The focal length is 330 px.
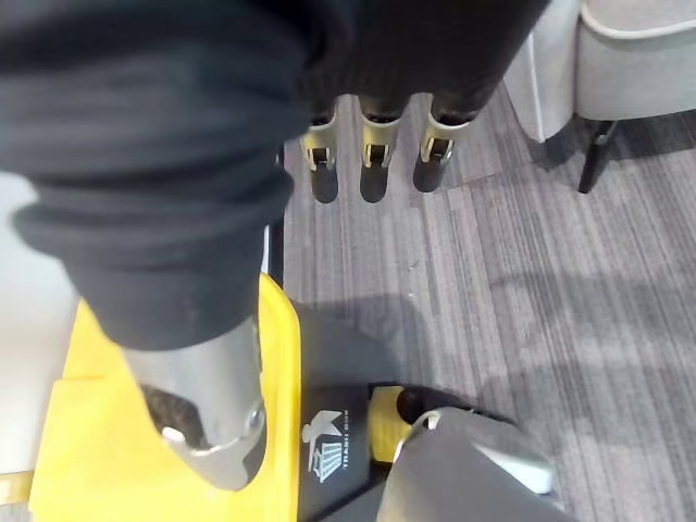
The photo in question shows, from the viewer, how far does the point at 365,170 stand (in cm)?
16.6

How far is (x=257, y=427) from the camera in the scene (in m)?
0.08

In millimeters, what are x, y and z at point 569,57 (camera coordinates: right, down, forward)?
(238, -223, 336)

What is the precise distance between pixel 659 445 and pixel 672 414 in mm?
45

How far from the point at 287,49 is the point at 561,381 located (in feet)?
2.05

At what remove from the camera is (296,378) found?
26.9 centimetres

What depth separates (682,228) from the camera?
499 mm

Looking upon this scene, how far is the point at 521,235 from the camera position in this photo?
0.61 m

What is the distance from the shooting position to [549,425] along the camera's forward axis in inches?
19.88

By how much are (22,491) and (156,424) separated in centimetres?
47.1

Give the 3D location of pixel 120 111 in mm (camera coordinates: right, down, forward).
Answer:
(-24, -18, 37)

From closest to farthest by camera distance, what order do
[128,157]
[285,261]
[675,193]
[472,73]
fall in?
1. [128,157]
2. [472,73]
3. [675,193]
4. [285,261]

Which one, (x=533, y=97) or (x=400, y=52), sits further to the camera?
(x=533, y=97)

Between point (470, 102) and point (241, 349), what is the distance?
76 mm

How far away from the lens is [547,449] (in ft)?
1.63

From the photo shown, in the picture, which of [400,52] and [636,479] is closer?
[400,52]

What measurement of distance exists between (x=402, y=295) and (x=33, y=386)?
59.7 centimetres

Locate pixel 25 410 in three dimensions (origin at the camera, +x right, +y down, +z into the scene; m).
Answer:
(-0.363, 0.159, 0.375)

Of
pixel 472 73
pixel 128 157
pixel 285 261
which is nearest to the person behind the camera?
pixel 128 157

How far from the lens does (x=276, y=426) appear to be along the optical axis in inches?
9.92

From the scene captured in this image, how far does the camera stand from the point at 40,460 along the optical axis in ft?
1.24

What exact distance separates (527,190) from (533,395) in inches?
14.76

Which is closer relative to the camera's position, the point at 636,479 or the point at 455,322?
the point at 636,479
